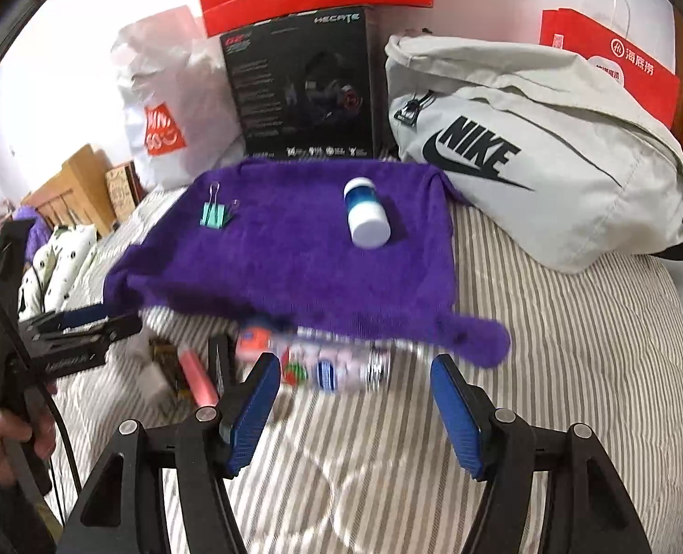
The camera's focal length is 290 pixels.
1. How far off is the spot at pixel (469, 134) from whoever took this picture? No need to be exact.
Roughly 24 centimeters from the viewpoint.
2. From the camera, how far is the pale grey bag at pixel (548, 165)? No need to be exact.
About 18 centimeters from the camera.
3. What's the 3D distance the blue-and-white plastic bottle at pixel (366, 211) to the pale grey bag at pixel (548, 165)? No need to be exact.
Just about 17 centimeters.
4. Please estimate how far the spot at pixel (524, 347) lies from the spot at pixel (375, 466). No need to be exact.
They're about 14 centimeters apart.
